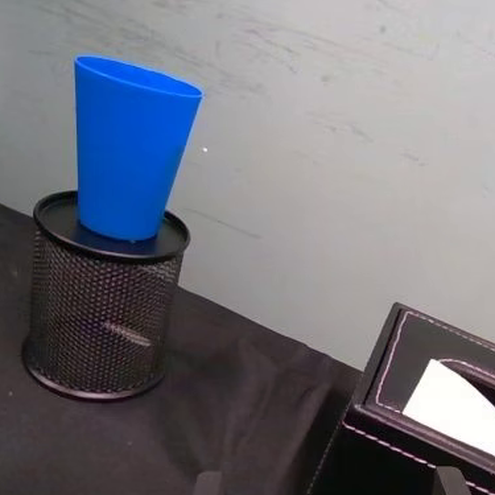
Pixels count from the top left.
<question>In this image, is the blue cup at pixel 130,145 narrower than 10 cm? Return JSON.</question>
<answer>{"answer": true}</answer>
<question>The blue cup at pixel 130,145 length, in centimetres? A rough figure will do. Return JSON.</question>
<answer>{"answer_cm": 9}</answer>
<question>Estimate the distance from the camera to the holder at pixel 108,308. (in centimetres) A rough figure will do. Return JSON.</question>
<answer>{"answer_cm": 27}</answer>
